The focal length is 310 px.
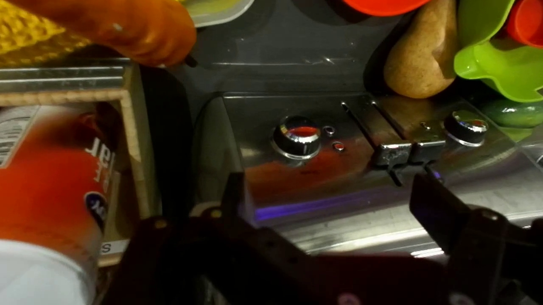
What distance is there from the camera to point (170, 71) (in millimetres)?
284

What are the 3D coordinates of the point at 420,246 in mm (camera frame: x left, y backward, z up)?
(-93, -196, -59)

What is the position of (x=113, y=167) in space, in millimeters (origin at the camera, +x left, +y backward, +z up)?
(105, -207, -10)

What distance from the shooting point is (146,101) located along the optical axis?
0.294 meters

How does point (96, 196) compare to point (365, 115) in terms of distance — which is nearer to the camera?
point (96, 196)

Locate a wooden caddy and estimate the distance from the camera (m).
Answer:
(138, 156), 0.212 m

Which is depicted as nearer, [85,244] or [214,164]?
[85,244]

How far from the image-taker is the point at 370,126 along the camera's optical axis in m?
0.269

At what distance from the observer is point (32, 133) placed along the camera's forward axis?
0.566 ft

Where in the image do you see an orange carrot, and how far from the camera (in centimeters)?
[140, 33], 12.9 centimeters

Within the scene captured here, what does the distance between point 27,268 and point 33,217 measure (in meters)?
0.021

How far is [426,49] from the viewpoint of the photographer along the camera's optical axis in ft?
0.922

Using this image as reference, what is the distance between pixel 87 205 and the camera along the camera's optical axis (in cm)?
15.9

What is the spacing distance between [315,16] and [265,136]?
130 millimetres

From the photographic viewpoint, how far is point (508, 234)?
108mm

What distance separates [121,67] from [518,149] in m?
0.340

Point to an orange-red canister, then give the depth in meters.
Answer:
(47, 186), 0.151 meters

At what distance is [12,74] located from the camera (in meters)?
0.191

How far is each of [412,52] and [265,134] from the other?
0.534 ft

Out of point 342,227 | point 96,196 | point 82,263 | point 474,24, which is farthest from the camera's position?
point 474,24
